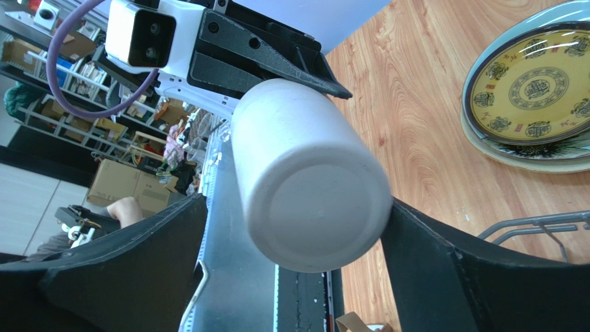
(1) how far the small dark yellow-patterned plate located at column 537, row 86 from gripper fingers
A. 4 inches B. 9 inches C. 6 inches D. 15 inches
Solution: D.
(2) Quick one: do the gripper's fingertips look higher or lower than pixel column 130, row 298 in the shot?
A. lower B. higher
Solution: B.
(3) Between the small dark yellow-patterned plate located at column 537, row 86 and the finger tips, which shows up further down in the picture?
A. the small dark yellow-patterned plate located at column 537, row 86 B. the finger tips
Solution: B.
